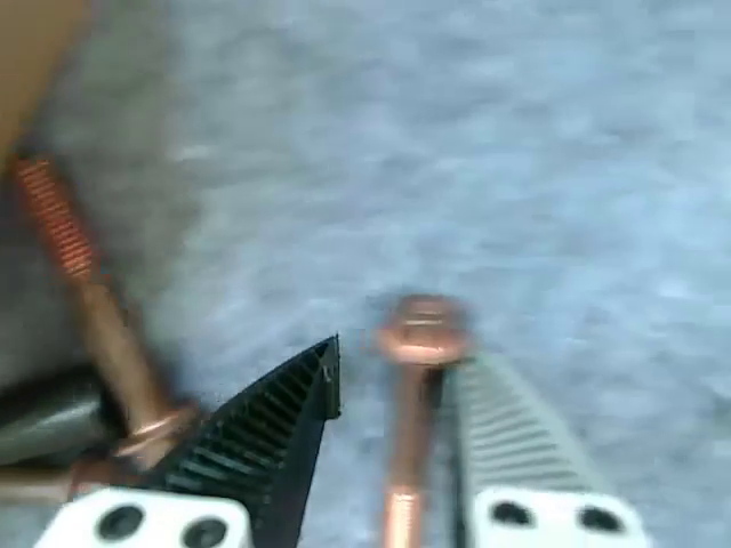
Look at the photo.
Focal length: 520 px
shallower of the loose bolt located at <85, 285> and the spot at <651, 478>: The loose bolt located at <85, 285>
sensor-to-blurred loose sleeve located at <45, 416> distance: 10.7cm
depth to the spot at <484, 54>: 9.2cm
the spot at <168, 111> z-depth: 9.7cm
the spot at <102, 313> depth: 10.5cm
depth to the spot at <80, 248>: 10.1cm
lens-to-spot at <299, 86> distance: 9.5cm
